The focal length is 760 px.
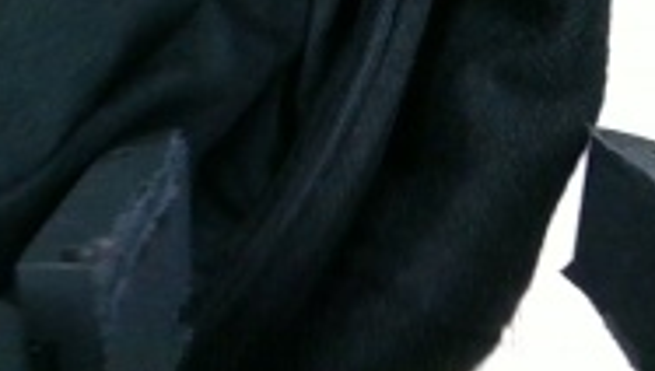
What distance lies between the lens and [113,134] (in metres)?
0.12

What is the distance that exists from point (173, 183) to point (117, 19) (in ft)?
0.13

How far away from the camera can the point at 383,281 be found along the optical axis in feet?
0.30

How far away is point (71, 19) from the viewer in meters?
0.12

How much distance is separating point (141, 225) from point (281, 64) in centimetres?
5.3

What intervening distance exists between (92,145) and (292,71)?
0.03m

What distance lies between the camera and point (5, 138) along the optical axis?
0.12 m

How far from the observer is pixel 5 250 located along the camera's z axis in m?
0.11

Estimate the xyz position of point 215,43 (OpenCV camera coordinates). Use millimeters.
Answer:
(-18, -23, 124)

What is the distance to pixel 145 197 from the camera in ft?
0.27

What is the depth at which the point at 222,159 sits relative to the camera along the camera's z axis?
0.12 m

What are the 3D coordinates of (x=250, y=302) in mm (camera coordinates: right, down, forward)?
(-9, 13, 88)

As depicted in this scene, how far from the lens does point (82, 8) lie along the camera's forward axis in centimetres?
12.2

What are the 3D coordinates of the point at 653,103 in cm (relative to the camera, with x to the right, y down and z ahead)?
(6.8, -1.7, 15.9)

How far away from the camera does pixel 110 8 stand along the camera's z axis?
0.395ft
